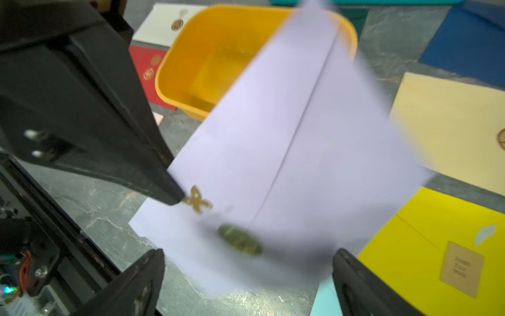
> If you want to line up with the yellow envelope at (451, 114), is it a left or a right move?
Right
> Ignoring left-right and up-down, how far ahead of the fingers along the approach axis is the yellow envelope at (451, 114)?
5.6 in
